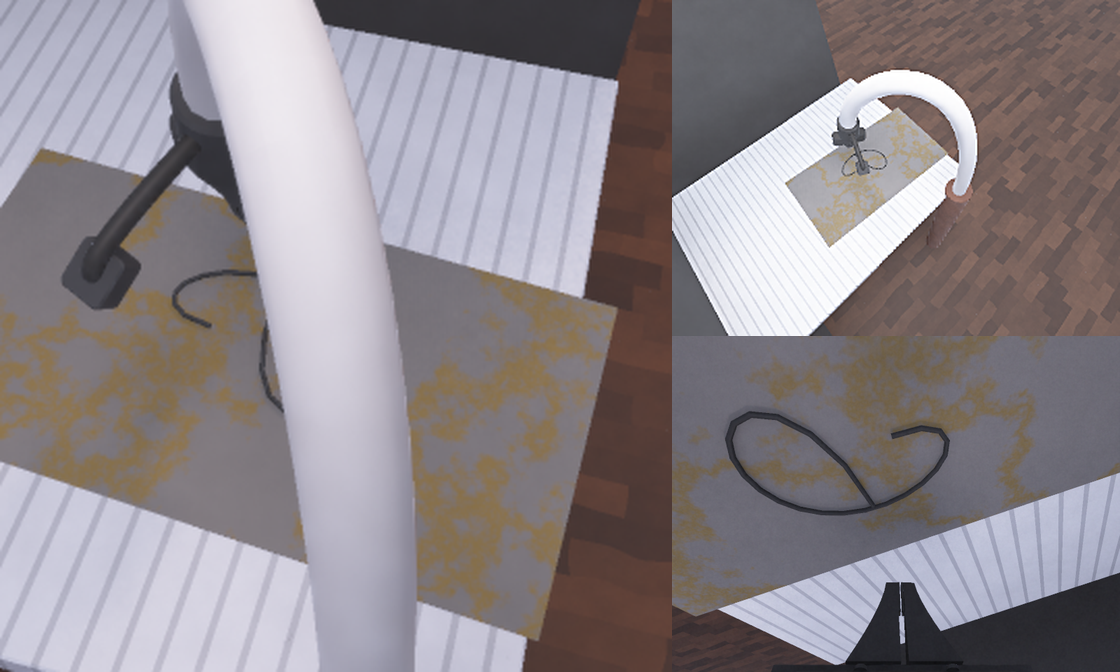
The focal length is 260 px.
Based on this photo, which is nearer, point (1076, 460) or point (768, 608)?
point (1076, 460)

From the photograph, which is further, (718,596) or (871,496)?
(718,596)

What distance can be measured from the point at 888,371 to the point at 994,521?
19.1cm

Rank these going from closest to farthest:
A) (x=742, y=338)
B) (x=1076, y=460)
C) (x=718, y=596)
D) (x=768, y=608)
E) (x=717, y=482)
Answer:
(x=742, y=338), (x=717, y=482), (x=1076, y=460), (x=718, y=596), (x=768, y=608)

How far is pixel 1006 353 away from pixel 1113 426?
0.128 m

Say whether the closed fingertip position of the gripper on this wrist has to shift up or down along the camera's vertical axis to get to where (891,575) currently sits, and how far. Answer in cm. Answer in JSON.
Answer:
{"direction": "down", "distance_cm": 4.3}

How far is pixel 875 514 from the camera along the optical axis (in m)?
0.251

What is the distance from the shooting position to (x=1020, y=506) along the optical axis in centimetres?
27.3

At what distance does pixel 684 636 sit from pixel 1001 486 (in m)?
2.493

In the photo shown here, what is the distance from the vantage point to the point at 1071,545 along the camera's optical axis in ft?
1.100

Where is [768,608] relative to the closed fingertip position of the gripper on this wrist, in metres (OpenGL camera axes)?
(-0.163, -0.088, -0.186)

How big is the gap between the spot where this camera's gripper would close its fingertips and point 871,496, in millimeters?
107

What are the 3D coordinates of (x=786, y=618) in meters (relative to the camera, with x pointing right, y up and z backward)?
(-0.147, -0.154, -0.353)

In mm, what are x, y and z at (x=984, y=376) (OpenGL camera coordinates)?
(61, 88, -181)

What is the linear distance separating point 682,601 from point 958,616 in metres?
0.373

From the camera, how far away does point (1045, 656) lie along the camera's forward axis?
0.484 m

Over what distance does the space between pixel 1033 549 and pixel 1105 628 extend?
0.306 metres

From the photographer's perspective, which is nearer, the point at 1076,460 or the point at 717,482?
the point at 717,482

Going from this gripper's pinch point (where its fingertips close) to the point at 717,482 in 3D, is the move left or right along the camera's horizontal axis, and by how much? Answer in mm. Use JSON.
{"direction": "left", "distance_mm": 142}

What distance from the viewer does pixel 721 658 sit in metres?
2.184

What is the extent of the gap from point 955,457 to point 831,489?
0.357 ft

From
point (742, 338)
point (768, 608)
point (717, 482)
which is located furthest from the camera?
point (768, 608)

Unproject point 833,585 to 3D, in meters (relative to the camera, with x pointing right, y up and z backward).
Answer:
(-0.076, -0.099, -0.319)

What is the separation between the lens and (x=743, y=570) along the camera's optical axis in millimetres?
276

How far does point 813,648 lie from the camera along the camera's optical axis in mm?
426

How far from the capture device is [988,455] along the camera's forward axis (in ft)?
0.737

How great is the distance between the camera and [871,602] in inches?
14.10
